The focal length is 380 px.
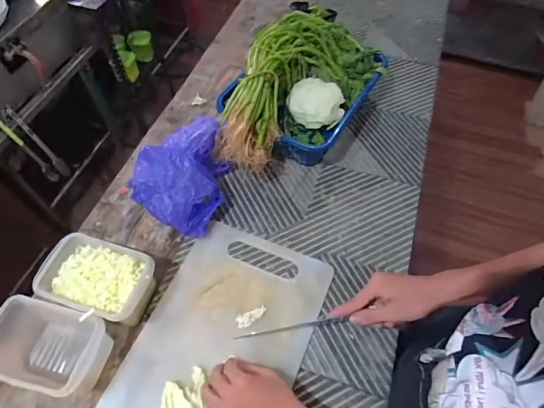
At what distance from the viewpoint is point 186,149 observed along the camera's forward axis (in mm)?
633

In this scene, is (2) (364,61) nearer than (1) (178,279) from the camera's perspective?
No

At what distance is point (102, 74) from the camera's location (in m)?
1.530

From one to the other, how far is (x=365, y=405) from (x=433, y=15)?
1118mm

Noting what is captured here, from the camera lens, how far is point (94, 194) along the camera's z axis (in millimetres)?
1688

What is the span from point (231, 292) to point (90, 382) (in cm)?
24.7

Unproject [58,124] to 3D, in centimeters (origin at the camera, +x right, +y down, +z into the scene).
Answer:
(-86.4, -32.1, 152.1)

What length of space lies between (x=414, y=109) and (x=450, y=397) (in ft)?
2.182

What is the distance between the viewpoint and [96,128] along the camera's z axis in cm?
162.2

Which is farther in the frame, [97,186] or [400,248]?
[97,186]

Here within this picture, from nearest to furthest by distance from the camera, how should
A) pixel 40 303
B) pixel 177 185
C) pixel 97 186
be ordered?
pixel 40 303 → pixel 177 185 → pixel 97 186

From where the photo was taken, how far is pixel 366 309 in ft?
1.774

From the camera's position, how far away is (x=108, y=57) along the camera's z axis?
4.948 ft

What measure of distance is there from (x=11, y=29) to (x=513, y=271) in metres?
1.491

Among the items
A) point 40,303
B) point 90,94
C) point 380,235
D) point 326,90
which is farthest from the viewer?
point 90,94

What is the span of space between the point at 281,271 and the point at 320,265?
0.068 meters

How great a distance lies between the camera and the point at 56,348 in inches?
23.49

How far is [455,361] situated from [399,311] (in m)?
0.119

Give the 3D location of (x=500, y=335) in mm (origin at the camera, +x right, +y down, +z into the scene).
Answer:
(243, 140, 400)

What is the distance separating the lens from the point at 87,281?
1.860ft

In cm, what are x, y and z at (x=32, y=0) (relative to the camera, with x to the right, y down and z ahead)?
(-80.6, -68.6, 126.6)

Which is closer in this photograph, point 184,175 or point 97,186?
point 184,175

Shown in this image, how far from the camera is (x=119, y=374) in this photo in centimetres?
56.3
